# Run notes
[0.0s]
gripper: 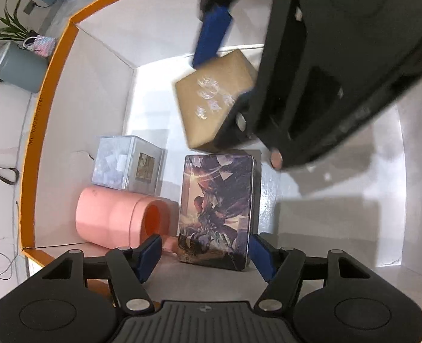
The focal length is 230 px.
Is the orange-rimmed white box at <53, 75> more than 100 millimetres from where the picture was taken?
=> Yes
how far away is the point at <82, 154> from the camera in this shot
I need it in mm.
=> 179
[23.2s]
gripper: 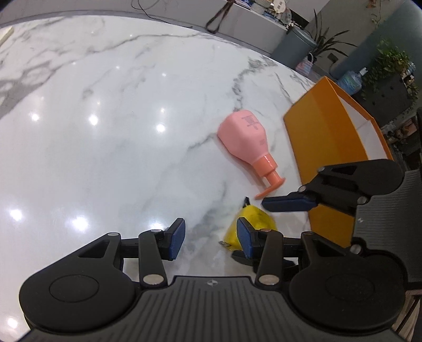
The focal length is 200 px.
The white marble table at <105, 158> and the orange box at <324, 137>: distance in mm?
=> 279
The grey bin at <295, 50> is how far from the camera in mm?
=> 1285
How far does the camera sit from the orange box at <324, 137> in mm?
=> 246
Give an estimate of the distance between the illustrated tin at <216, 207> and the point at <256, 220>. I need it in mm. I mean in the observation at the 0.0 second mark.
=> 30
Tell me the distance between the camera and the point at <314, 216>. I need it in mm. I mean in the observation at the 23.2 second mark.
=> 249
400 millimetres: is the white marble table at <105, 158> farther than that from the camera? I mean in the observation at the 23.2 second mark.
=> No
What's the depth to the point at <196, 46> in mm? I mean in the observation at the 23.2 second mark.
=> 331
